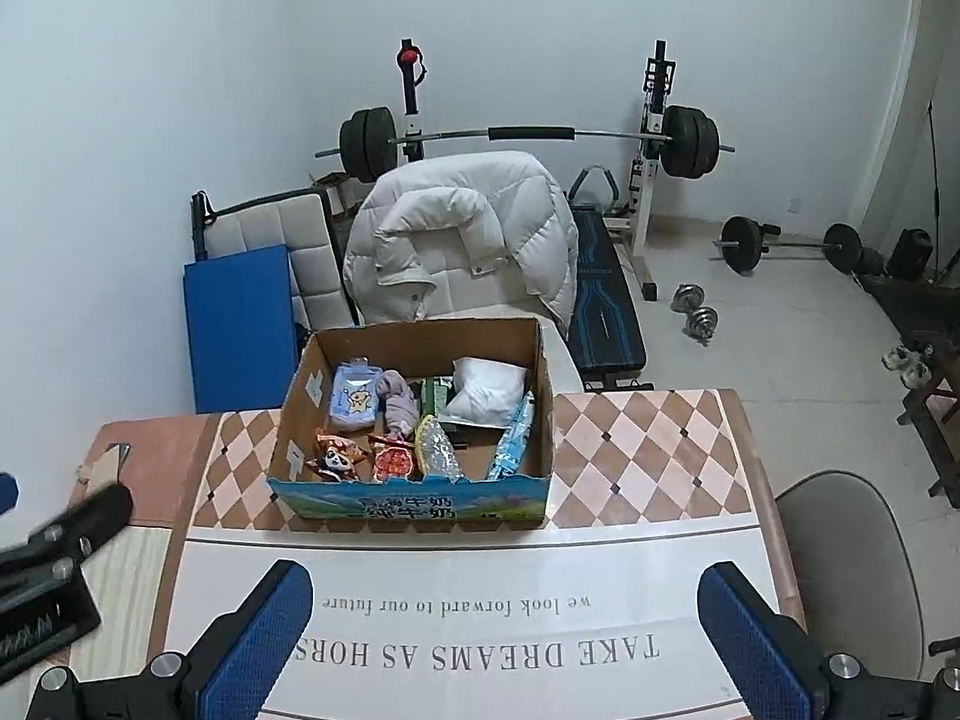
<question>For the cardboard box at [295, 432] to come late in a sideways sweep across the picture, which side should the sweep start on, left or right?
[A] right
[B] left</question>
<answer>[A] right</answer>
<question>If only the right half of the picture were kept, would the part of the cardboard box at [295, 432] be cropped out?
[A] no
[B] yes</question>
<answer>[B] yes</answer>
